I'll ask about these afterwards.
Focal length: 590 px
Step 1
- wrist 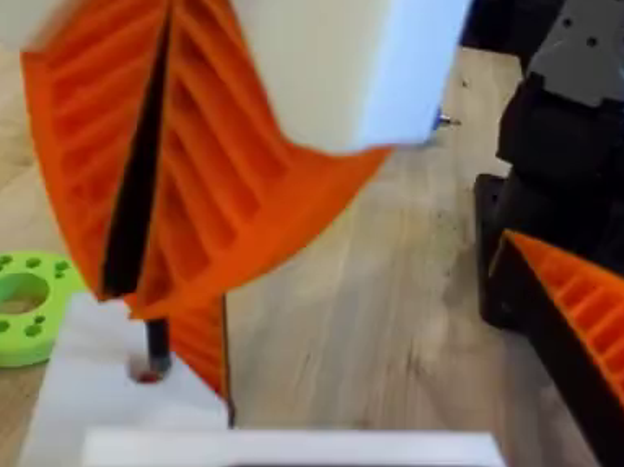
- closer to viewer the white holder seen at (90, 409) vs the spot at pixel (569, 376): The white holder seen at (90, 409)
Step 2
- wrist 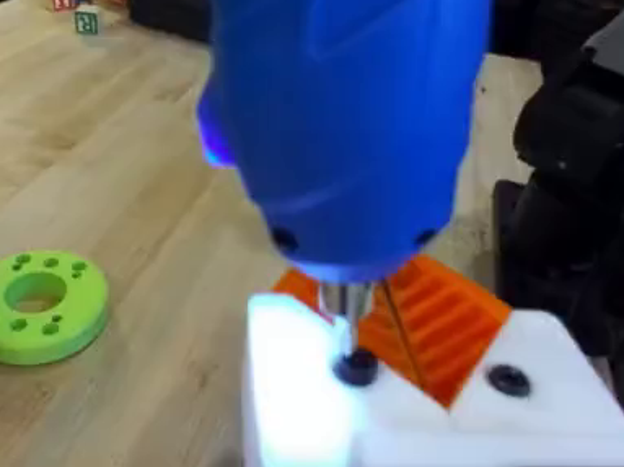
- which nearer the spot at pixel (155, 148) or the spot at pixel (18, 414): The spot at pixel (18, 414)
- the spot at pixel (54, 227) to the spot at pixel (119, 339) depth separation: 2.9 inches
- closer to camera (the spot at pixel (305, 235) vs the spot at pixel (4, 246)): The spot at pixel (305, 235)
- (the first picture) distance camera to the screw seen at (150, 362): 6.2 inches
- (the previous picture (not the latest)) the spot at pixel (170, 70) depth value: 4.7 inches
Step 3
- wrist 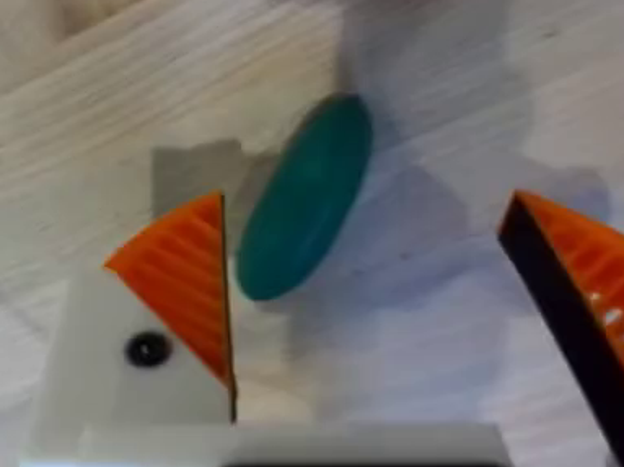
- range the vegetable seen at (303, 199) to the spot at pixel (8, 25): 5.6 inches
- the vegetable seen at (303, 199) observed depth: 8.6 inches
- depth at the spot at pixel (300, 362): 10.5 inches
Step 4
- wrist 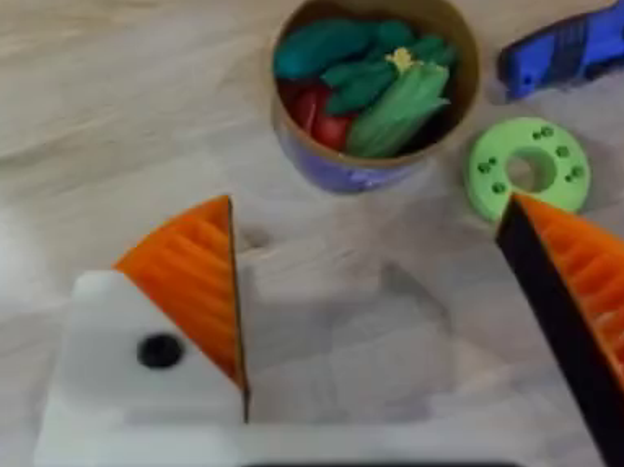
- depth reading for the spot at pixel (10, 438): 16.2 inches
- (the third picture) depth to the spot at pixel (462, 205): 9.9 inches
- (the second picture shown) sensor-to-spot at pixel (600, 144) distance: 15.6 inches
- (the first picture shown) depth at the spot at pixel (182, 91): 4.8 inches
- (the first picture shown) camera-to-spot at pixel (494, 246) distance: 18.9 inches
